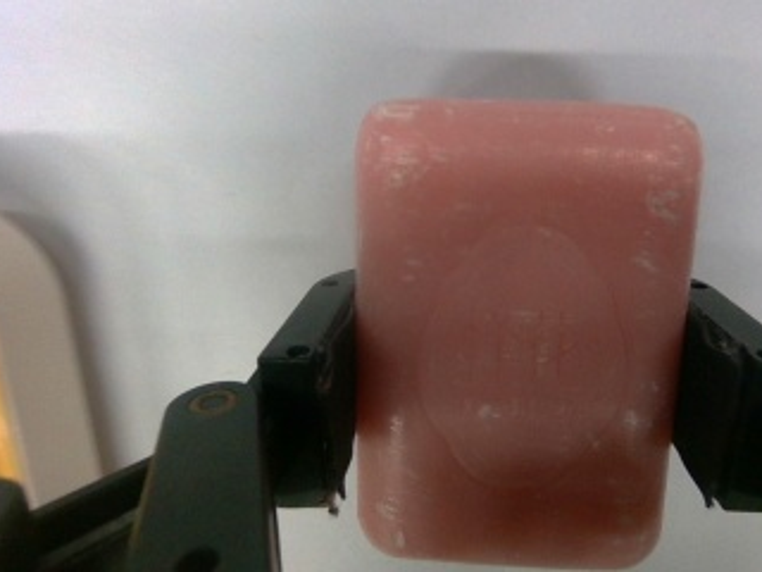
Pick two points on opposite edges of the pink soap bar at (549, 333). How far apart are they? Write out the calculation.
Actual size ≈ 4.5 cm
Edges: (358, 324), (679, 340)
Apparent size = √((679 − 358)² + (340 − 324)²) = 321 px
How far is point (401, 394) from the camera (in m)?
0.073
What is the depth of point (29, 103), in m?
0.108
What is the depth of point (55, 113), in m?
0.108
